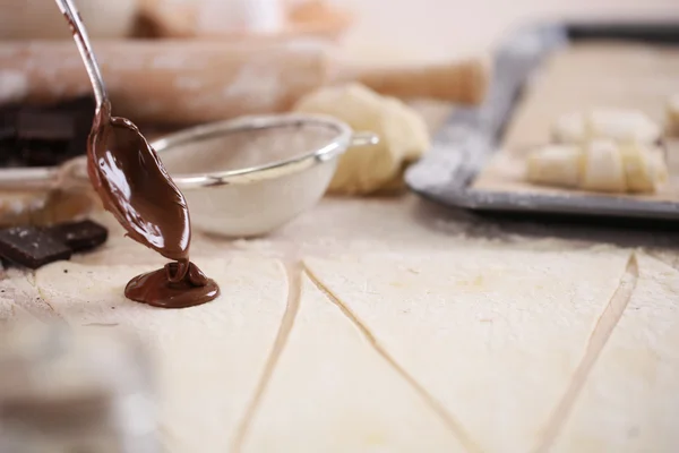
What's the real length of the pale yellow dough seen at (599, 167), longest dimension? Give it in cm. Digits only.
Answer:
7.1
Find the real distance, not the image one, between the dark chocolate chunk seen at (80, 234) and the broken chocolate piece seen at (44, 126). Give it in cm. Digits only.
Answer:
10.2
